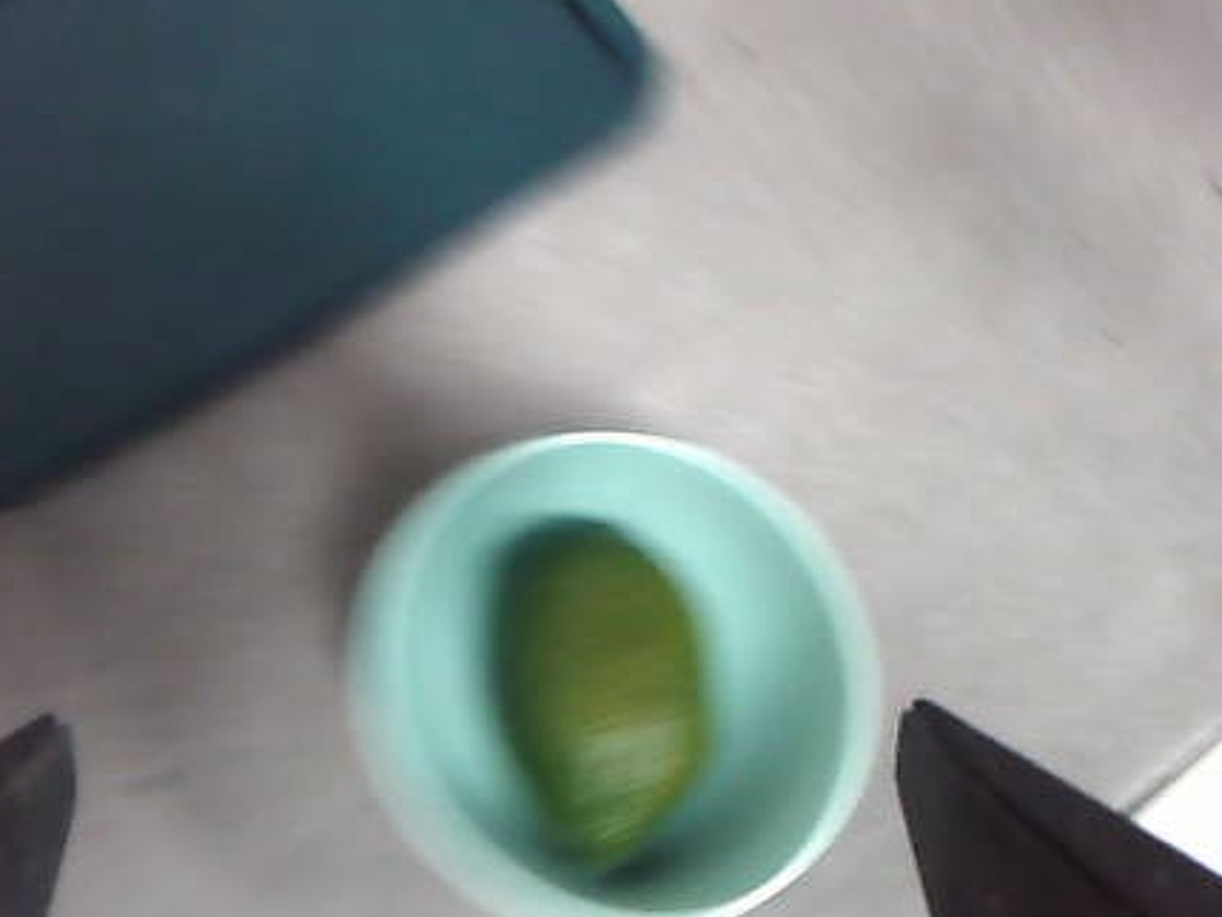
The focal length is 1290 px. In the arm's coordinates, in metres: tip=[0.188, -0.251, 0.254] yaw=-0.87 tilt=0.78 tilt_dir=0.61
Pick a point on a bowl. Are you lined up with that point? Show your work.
Bowl: at (790, 645)
Spot straight below the gripper: (418, 913)
Gap right in the picture ≈ 0.093 m
Gap up in the picture ≈ 0.062 m
Picture right, in the arm's axes = (cos(yaw), sin(yaw)) = (cos(-0.87), sin(-0.87)) = (0.645, -0.764)
Picture up, in the arm's axes = (-sin(yaw), cos(yaw)) = (0.764, 0.645)
Move = gap right × picture right + gap up × picture up = 0.093 × (0.645, -0.764) + 0.062 × (0.764, 0.645) = (0.107, -0.031) m
New position = tip + move = (0.188, -0.251) + (0.107, -0.031) = (0.295, -0.282) m
Distance to move = √(0.107² + (-0.031)²) = 0.111 m
Lined up (within 0.02 m)? 0.111 ≥ 0.02, so no
